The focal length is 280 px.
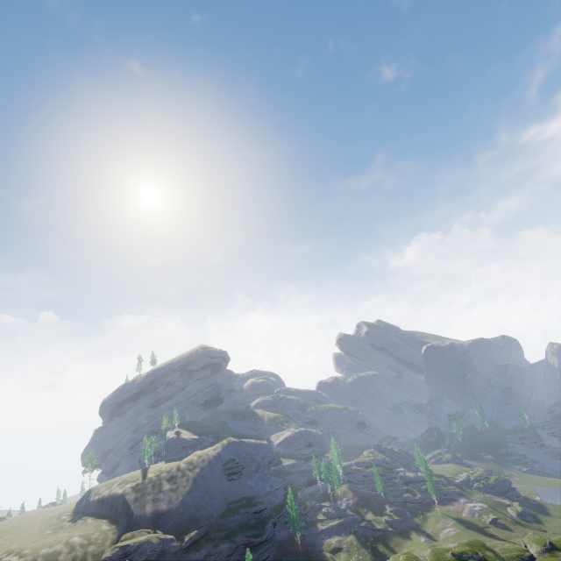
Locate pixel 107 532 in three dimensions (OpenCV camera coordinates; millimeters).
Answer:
(-45286, 65923, 73375)

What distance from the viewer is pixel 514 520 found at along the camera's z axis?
7981cm

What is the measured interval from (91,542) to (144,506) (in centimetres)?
1300

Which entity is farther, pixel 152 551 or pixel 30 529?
pixel 30 529

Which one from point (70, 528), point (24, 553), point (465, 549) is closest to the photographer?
point (465, 549)

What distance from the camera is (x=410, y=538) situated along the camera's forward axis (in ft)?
257

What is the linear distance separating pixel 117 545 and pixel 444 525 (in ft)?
283

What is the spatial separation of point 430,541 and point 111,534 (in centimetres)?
8437

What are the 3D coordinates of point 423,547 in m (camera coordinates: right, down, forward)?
(37.46, 69.76, 73.31)

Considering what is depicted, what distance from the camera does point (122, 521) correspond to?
76.6m

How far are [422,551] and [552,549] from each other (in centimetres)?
4119

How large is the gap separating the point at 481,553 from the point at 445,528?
48.9 meters

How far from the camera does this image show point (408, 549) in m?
75.2

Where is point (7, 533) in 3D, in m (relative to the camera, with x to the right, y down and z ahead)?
(-75.62, 70.04, 77.69)

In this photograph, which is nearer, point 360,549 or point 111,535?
point 111,535

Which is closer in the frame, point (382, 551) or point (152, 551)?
point (152, 551)

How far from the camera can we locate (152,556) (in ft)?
216

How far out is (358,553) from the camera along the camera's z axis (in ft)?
254

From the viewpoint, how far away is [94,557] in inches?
2625

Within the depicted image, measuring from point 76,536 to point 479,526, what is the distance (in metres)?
107

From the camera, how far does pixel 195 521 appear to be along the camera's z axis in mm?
79625

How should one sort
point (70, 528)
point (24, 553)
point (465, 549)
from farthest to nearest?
1. point (70, 528)
2. point (24, 553)
3. point (465, 549)

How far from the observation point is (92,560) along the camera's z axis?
65.9 m
